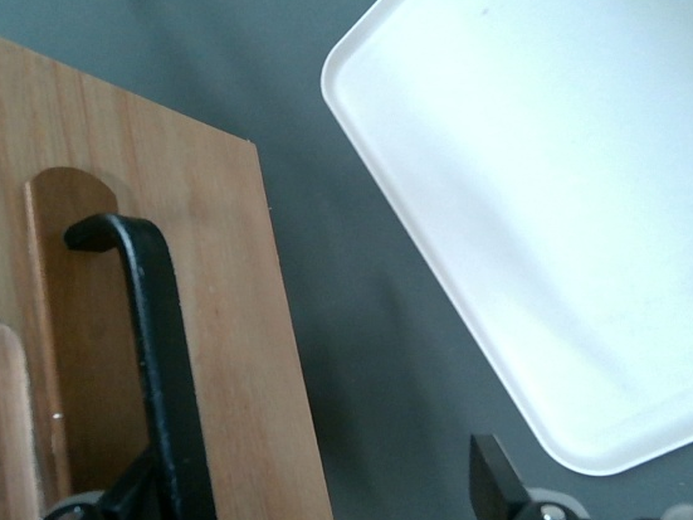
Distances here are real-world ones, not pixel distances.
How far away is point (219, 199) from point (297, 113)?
0.240 m

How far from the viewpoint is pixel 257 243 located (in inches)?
9.52

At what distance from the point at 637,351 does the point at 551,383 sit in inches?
2.26

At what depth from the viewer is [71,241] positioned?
15.8 cm

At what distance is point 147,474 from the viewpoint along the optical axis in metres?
0.118

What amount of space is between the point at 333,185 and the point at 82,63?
0.422 meters

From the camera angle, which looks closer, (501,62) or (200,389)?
(200,389)

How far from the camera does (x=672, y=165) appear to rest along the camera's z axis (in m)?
0.298

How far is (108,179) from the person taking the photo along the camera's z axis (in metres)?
0.186

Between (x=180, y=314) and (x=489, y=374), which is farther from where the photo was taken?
(x=489, y=374)

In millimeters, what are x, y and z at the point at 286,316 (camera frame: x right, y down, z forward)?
(-30, 28, 240)

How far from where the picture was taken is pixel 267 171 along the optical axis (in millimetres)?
464

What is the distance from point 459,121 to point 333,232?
0.450ft

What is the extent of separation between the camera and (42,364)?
14.3 centimetres

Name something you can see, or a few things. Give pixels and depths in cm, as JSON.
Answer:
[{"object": "handle", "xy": [151, 353], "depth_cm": 12.5}]

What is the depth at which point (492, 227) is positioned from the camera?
353 millimetres

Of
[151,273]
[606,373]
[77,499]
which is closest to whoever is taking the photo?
[77,499]

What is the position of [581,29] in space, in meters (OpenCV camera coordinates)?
(0.159, -0.156, 0.328)
